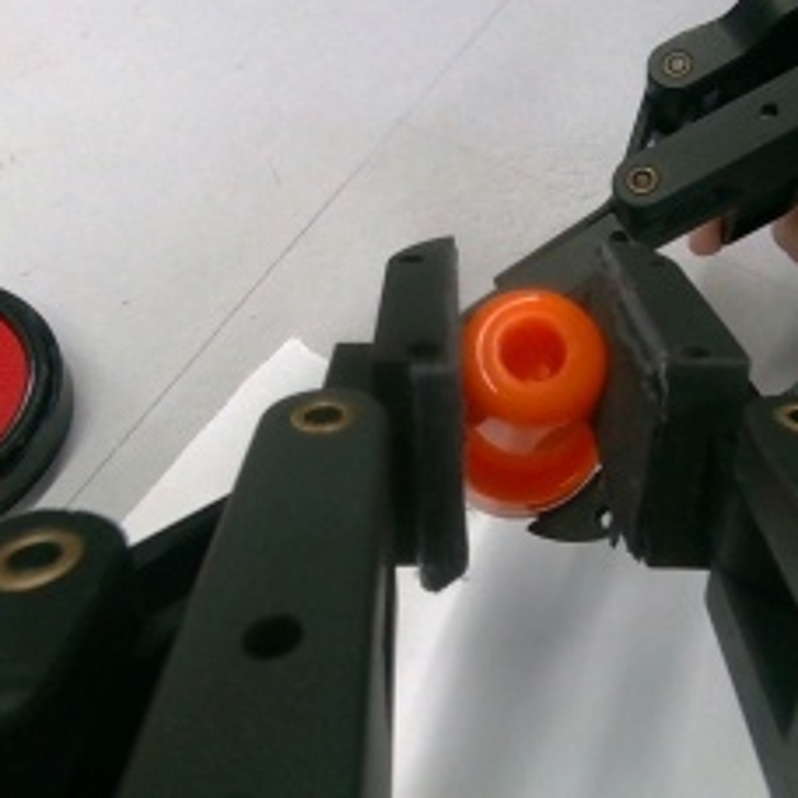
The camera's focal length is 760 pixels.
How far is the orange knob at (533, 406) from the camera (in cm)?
11.1
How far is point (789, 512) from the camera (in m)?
0.067
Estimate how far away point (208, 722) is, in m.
0.047
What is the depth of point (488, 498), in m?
0.112
